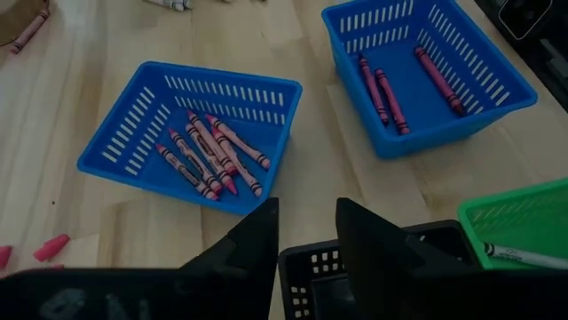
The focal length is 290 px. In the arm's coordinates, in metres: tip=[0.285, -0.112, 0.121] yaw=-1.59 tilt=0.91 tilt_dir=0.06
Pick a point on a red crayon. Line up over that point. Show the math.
Red crayon: pixel (456, 106)
Spot straight below the gripper: (317, 264)
Error right in the image ≈ 0.133 m
Error up in the image ≈ 0.137 m
Image right, in the arm's axes = (cos(yaw), sin(yaw)) = (cos(-1.59), sin(-1.59)) = (-0.019, -1.000)
Image up, in the arm's axes = (-sin(yaw), cos(yaw)) = (1.000, -0.019)
Move = error right × image right + error up × image up = 0.133 × (-0.019, -1.000) + 0.137 × (1.000, -0.019) = (0.134, -0.136) m
Goal = tip + move = (0.285, -0.112) + (0.134, -0.136) = (0.419, -0.248) m
Distance to move = √(0.134² + (-0.136)²) = 0.191 m
Lined up already (within 0.02 m)? 0.191 ≥ 0.02, so no
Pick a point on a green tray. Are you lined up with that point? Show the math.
Green tray: pixel (516, 219)
Spot straight below the gripper: (317, 264)
Error right in the image ≈ 0.141 m
Error up in the image ≈ 0.030 m
Image right, in the arm's axes = (cos(yaw), sin(yaw)) = (cos(-1.59), sin(-1.59)) = (-0.019, -1.000)
Image up, in the arm's axes = (-sin(yaw), cos(yaw)) = (1.000, -0.019)
Move = error right × image right + error up × image up = 0.141 × (-0.019, -1.000) + 0.030 × (1.000, -0.019) = (0.027, -0.142) m
Goal = tip + move = (0.285, -0.112) + (0.027, -0.142) = (0.312, -0.254) m
Distance to move = √(0.027² + (-0.142)²) = 0.145 m
Lined up (within 0.02 m)? 0.145 ≥ 0.02, so no
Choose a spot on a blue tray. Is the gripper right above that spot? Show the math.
Blue tray: pixel (251, 101)
Spot straight below the gripper: (317, 264)
Error right in the image ≈ -0.050 m
Error up in the image ≈ 0.140 m
Image right, in the arm's axes = (cos(yaw), sin(yaw)) = (cos(-1.59), sin(-1.59)) = (-0.019, -1.000)
Image up, in the arm's axes = (-sin(yaw), cos(yaw)) = (1.000, -0.019)
Move = error right × image right + error up × image up = -0.050 × (-0.019, -1.000) + 0.140 × (1.000, -0.019) = (0.141, 0.047) m
Goal = tip + move = (0.285, -0.112) + (0.141, 0.047) = (0.426, -0.065) m
Distance to move = √(0.141² + 0.047²) = 0.149 m
Lined up (within 0.02 m)? 0.149 ≥ 0.02, so no
